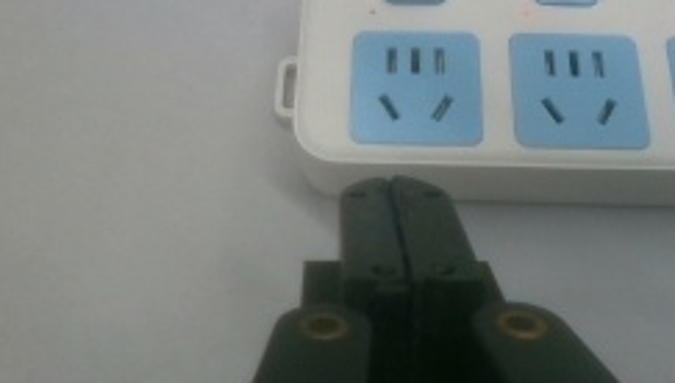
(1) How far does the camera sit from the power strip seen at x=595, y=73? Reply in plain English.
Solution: The power strip seen at x=595, y=73 sits 0.159 meters from the camera.
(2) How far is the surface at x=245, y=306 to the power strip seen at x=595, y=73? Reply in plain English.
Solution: The direct distance between the surface at x=245, y=306 and the power strip seen at x=595, y=73 works out to 0.115 meters.
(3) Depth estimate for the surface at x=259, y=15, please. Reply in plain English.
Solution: The distance from the camera to the surface at x=259, y=15 is 0.205 meters.
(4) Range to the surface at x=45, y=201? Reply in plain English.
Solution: The distance from the camera to the surface at x=45, y=201 is 0.184 meters.
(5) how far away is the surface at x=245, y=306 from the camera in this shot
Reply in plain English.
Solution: From where the picture was taken, the surface at x=245, y=306 is about 0.171 meters away.
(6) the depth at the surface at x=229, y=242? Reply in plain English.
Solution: The distance between the lens and the surface at x=229, y=242 is 0.178 meters.
